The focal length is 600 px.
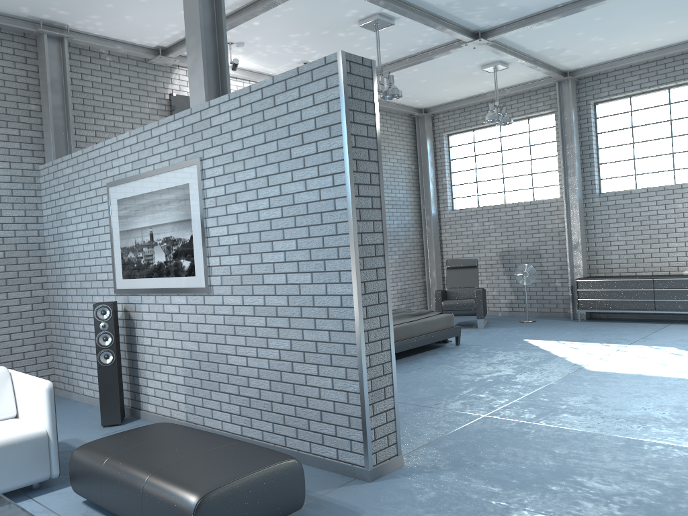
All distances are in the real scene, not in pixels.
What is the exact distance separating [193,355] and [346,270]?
1.78 m

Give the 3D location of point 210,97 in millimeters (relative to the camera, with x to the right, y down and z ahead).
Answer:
(-1017, -1222, 4542)

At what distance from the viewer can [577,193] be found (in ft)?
31.2

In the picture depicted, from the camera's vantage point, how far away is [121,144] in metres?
5.23

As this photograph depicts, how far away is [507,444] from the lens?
393 centimetres

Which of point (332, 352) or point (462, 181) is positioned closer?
point (332, 352)

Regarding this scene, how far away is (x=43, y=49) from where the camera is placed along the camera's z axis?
6324 millimetres

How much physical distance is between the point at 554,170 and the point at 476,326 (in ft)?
10.1

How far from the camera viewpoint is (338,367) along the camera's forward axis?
3.58m

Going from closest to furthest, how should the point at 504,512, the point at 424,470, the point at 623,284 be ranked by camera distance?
1. the point at 504,512
2. the point at 424,470
3. the point at 623,284

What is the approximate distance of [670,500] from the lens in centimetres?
296

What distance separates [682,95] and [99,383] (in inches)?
347

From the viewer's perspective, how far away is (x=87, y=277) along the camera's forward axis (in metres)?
5.82

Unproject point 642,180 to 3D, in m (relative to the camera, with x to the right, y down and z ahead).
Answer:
(4.67, -1.21, 9.32)

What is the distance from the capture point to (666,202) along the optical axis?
8928 millimetres

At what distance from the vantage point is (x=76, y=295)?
601 cm

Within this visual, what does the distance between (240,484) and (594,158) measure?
8641mm

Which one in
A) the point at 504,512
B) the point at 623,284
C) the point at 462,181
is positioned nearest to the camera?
the point at 504,512

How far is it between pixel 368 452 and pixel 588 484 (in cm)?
121

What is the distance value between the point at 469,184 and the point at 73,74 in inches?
283

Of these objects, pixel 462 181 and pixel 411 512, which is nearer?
pixel 411 512

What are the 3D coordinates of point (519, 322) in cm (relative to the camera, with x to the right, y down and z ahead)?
(286, 106, 974)

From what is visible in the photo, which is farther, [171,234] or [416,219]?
[416,219]
